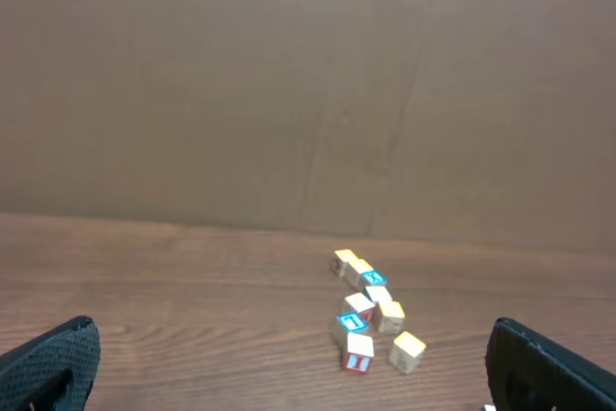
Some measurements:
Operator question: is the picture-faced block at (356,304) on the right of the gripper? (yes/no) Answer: yes
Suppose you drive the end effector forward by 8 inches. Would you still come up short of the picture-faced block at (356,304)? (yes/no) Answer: yes
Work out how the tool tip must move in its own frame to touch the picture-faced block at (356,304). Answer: right by 3.7 inches / down by 10.5 inches / forward by 12.6 inches
